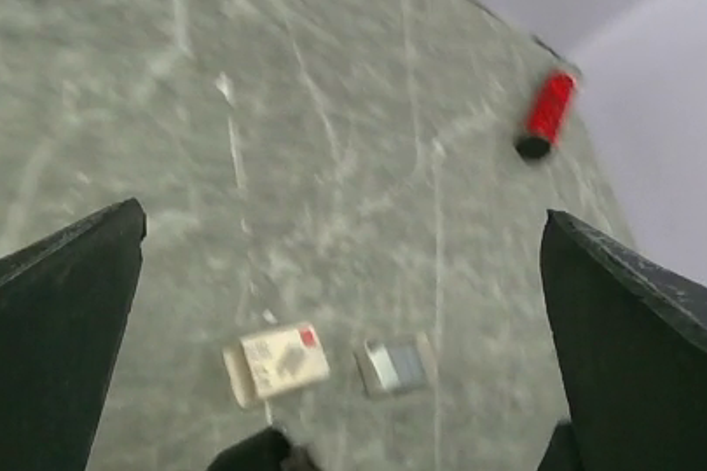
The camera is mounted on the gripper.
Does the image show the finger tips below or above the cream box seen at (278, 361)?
above

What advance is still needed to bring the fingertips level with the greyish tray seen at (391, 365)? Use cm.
8.0cm

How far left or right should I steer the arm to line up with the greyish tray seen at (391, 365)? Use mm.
20mm right

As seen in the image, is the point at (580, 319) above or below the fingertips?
below

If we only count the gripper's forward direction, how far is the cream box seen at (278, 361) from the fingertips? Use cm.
5.7cm

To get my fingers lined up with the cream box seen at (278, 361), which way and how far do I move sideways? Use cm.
4.2cm left

